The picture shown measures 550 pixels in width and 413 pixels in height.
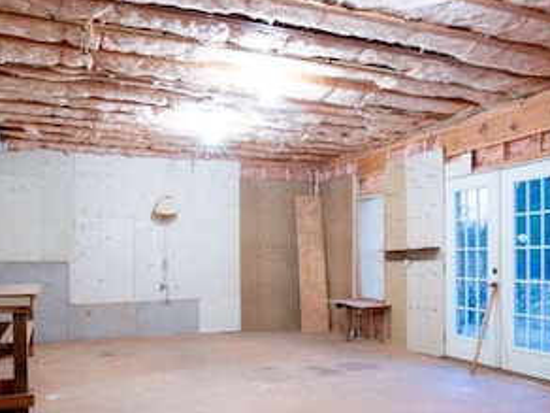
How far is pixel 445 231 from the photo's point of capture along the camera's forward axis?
6.42 metres

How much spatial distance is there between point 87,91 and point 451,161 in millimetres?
3829

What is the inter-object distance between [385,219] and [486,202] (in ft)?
6.37

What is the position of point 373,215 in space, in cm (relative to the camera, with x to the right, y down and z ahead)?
(144, 15, 819)

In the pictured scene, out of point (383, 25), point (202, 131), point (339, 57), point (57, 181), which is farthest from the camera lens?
point (57, 181)

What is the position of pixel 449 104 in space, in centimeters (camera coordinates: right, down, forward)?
(180, -103, 587)

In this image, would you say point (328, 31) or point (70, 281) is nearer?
point (328, 31)

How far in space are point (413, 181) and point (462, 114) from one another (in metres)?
1.18

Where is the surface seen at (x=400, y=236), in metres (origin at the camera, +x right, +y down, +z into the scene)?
(1.62, 0.39, 7.24)

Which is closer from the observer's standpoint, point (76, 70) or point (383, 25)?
point (383, 25)

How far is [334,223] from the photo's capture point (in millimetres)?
9055

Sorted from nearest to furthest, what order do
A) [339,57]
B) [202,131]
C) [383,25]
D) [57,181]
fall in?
[383,25]
[339,57]
[202,131]
[57,181]

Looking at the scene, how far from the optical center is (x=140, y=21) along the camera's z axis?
13.4 feet

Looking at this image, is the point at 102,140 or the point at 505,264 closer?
the point at 505,264

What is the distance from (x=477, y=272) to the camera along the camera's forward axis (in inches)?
232

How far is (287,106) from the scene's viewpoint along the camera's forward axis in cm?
598

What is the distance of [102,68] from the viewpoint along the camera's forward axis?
506 cm

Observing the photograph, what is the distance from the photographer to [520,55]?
4.43 m

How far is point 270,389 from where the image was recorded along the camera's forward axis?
4960mm

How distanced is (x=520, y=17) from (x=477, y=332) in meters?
3.37

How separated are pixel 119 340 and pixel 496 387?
538 centimetres

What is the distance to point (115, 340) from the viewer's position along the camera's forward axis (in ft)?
27.1

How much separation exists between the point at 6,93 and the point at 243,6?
3092 mm
